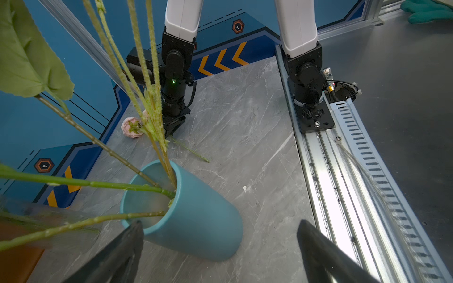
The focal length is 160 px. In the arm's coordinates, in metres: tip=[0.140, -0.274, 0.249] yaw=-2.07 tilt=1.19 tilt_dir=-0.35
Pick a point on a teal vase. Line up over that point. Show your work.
Teal vase: at (196, 220)
Spot straight below the gripper: (269, 262)
Gap right in the image ≈ -0.050 m
Gap up in the image ≈ 0.024 m
Image right, in the arm's axes = (cos(yaw), sin(yaw)) = (cos(-2.07), sin(-2.07)) = (-0.479, -0.878)
Image up, in the arm's axes = (-sin(yaw), cos(yaw)) = (0.878, -0.479)
Move = gap right · image right + gap up · image up = -0.050 · (-0.479, -0.878) + 0.024 · (0.878, -0.479) = (0.045, 0.032) m
Target = tip + move = (0.140, -0.274) + (0.045, 0.032) = (0.185, -0.242) m
Distance to move = √(0.045² + 0.032²) = 0.055 m
Lined up already (within 0.02 m)? 0.055 ≥ 0.02, so no
